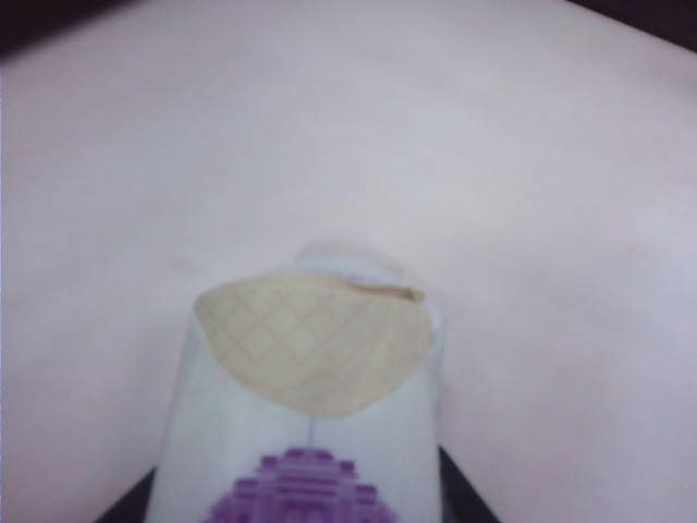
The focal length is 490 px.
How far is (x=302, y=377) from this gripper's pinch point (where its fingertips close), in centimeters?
2.2

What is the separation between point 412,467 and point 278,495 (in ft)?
0.07

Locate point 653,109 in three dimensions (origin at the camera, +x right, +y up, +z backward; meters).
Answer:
(0.120, 0.062, -0.201)

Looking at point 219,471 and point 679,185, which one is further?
point 679,185

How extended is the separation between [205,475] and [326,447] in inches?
0.72

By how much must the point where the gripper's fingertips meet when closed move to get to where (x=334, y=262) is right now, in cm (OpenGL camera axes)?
(0.3, 3.8, -4.6)

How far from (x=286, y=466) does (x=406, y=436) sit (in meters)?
0.02

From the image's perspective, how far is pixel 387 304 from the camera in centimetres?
9.4

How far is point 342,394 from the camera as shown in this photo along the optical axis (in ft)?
0.27

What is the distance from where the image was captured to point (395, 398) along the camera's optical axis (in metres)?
0.09

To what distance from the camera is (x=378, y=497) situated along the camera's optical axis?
7.5 centimetres

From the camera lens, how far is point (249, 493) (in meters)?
0.07

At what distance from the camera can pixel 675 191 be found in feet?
0.58

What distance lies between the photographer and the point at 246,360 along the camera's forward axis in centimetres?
8.4

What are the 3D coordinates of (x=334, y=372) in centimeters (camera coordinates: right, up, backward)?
(-0.4, -1.9, -8.4)

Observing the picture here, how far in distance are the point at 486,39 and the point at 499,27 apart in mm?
13

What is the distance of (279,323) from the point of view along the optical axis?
0.288 ft

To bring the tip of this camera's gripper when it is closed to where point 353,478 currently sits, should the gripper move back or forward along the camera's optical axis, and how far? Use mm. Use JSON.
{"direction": "back", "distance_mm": 20}

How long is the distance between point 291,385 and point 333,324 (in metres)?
0.01

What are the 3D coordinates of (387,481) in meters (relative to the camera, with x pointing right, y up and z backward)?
(0.005, -0.034, -0.077)

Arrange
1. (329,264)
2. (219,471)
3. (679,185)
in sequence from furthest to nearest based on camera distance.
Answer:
1. (679,185)
2. (329,264)
3. (219,471)

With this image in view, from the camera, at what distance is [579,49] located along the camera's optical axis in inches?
8.58

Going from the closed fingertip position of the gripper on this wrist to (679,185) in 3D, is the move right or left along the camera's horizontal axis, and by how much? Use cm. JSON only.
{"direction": "right", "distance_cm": 12.4}

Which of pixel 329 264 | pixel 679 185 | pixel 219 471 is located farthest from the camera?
pixel 679 185

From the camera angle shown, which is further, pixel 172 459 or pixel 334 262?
pixel 334 262

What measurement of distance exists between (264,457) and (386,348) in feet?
0.09
